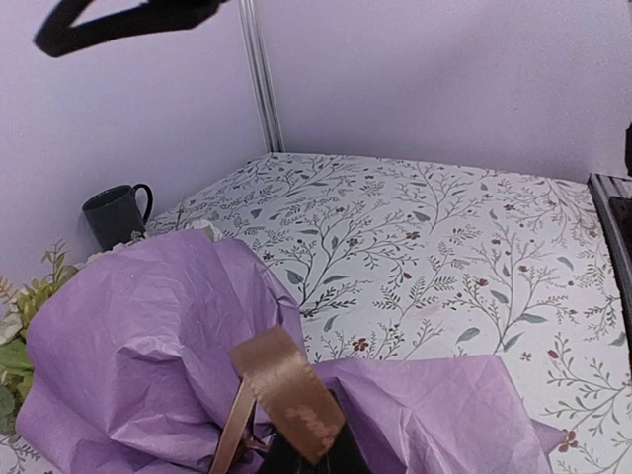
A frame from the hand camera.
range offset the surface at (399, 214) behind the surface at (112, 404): 316 millimeters
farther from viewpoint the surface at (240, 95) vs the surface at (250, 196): The surface at (240, 95)
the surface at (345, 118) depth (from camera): 718 millimeters
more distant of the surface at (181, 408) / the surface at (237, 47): The surface at (237, 47)
